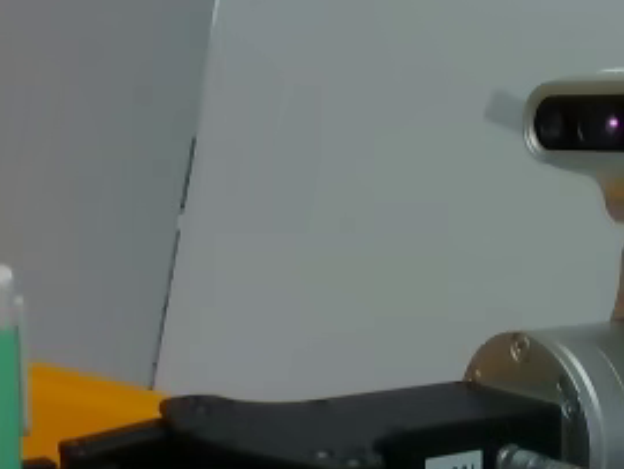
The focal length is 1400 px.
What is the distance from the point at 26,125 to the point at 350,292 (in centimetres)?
26.4

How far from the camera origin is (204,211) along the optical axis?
36.24 inches

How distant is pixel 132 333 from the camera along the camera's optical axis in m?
0.89

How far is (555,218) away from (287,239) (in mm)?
173

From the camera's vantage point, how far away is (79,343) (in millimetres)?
825

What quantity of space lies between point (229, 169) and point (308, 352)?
12.9cm

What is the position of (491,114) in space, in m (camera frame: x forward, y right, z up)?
(0.890, 0.114, 0.077)

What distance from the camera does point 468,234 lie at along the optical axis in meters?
0.90

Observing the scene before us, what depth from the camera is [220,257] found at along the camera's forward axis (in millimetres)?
920

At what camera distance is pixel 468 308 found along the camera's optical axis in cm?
89.7

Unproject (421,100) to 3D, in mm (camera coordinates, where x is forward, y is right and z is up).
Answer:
(896, 70, 86)

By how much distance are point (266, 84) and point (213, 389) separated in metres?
0.20

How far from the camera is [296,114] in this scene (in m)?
0.91

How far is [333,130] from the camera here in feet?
2.97

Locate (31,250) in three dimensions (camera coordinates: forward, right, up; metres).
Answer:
(0.758, -0.150, -0.009)

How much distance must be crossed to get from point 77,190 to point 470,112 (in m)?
0.26

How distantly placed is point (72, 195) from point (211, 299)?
16.5cm

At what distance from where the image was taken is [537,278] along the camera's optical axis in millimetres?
890
